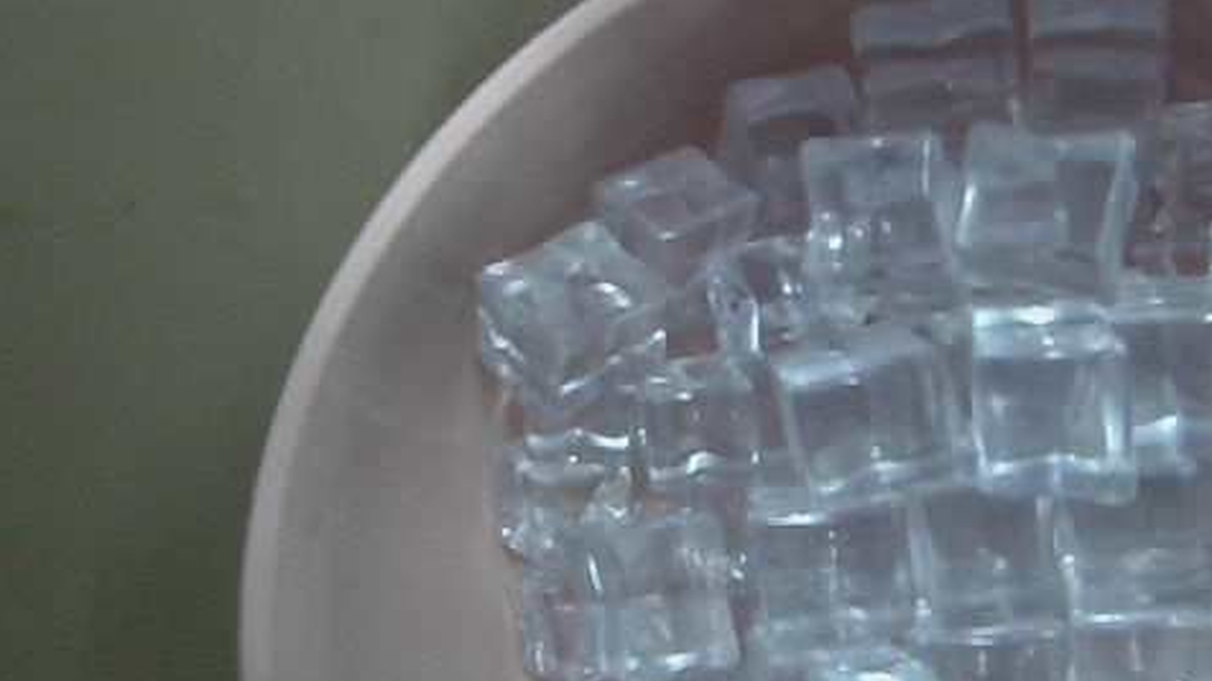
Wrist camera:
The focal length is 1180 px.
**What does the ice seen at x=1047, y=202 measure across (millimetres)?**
about 27 mm

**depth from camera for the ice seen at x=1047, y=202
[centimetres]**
about 17.9 cm

